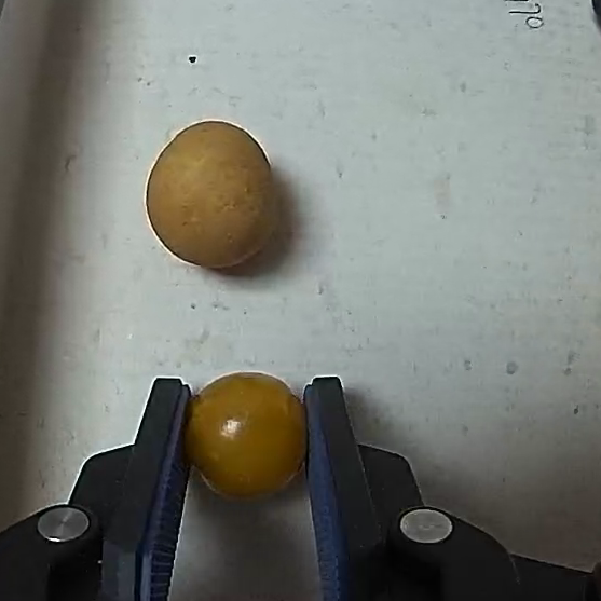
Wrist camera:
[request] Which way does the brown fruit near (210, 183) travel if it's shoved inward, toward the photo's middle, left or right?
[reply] right
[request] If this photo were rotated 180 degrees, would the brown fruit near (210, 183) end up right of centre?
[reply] yes
